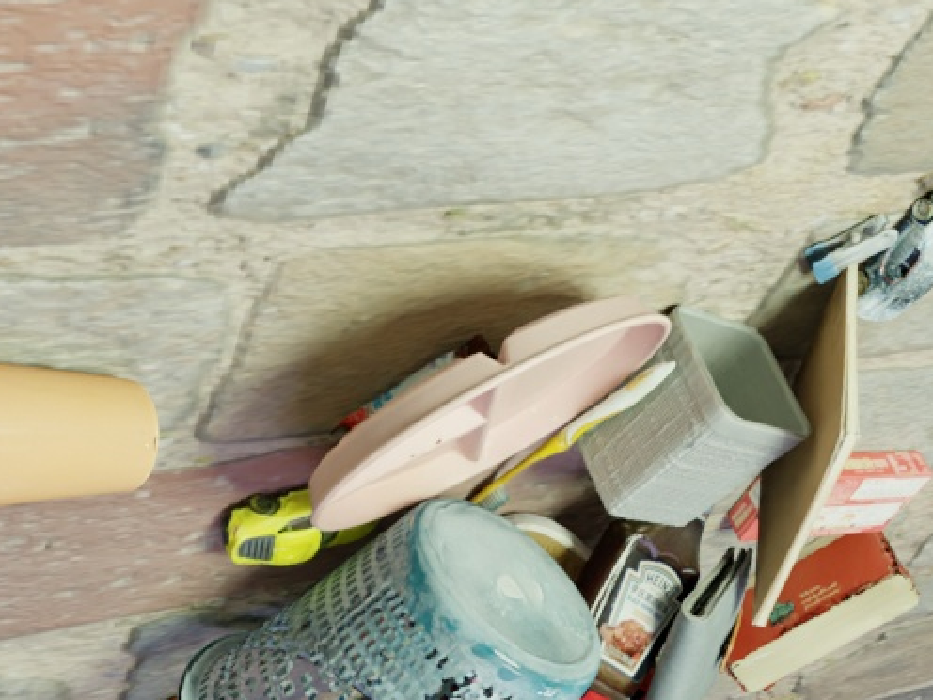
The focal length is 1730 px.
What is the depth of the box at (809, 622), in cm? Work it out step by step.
Edge pixels: (723, 667), (904, 567)
Actual span ≈ 16.9 cm
Span in pixels = √((904 − 723)² + (667 − 567)²) = 207 px
Depth = focal length × actual span ÷ span in pixels = 1730 × 16.9 ÷ 207 = 141.2 cm
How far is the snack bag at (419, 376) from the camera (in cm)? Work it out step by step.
Edge pixels: (334, 427), (491, 343)
Actual span ≈ 10.3 cm
Span in pixels = √((491 − 334)² + (427 − 343)²) = 178 px
Depth = focal length × actual span ÷ span in pixels = 1730 × 10.3 ÷ 178 = 100.1 cm
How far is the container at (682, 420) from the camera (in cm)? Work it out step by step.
Edge pixels: (598, 498), (772, 351)
Actual span ≈ 14.2 cm
Span in pixels = √((772 − 598)² + (498 − 351)²) = 228 px
Depth = focal length × actual span ÷ span in pixels = 1730 × 14.2 ÷ 228 = 107.7 cm
